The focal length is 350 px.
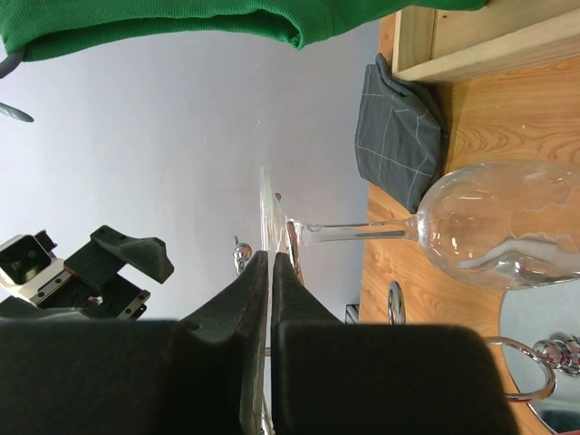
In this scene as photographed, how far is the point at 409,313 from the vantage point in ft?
1.744

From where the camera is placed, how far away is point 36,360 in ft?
0.103

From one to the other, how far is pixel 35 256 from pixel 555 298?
0.489 metres

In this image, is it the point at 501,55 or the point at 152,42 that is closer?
the point at 501,55

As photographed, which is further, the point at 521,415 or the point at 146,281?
the point at 146,281

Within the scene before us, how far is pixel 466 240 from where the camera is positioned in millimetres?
164

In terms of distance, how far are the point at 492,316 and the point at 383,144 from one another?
27.7cm

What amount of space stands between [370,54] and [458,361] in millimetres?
751

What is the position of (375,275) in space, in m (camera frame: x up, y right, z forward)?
(-0.113, 0.164, 0.656)

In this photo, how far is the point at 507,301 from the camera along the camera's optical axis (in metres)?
0.314

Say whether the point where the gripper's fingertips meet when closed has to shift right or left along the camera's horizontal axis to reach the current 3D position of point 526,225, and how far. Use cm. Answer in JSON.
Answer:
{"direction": "right", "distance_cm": 11.4}

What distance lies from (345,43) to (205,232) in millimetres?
468

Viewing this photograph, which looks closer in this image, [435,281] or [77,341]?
[77,341]

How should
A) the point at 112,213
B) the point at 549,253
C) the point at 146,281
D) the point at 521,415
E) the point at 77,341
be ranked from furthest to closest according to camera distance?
the point at 146,281 > the point at 112,213 > the point at 521,415 > the point at 549,253 > the point at 77,341

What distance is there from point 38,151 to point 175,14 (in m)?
0.572

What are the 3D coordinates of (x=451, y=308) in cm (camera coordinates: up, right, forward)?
(-11.4, 20.0, 42.6)

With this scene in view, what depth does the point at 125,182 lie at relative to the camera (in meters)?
0.681

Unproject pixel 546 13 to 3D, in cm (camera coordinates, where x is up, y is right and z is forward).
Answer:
(16.6, 21.2, 28.7)

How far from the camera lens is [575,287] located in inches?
9.79

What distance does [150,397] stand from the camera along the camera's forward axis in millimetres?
30

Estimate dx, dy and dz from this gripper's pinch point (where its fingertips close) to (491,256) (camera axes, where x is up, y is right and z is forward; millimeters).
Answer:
(1, 99, 10)

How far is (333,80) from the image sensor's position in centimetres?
69.4

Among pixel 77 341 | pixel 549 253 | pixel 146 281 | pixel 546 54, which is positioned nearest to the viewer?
pixel 77 341

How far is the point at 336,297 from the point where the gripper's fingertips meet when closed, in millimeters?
698

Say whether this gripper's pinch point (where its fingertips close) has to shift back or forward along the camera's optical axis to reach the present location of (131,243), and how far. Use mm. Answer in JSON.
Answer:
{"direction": "forward", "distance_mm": 222}

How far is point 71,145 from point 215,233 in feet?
1.029

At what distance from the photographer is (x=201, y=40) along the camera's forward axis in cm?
64.2
